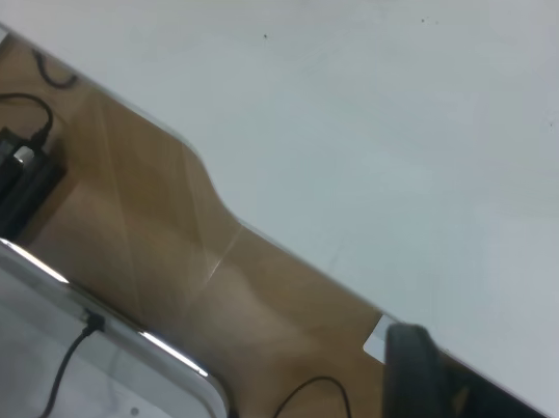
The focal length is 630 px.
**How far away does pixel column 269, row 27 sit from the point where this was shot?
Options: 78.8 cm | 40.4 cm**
40.4 cm

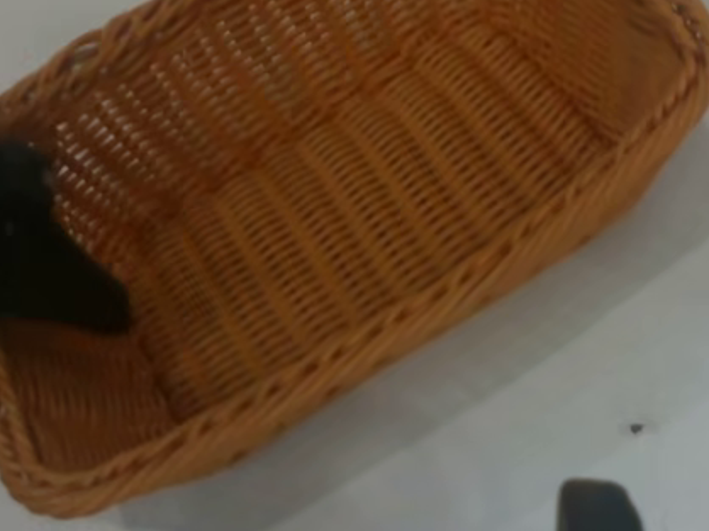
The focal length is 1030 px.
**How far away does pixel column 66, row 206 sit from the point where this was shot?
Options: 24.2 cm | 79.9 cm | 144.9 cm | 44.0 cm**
44.0 cm

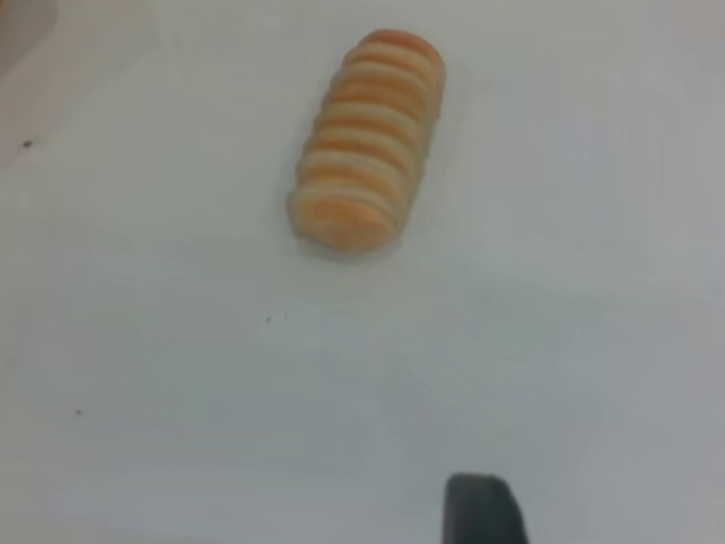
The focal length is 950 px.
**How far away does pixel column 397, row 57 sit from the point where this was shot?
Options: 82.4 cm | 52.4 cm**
52.4 cm

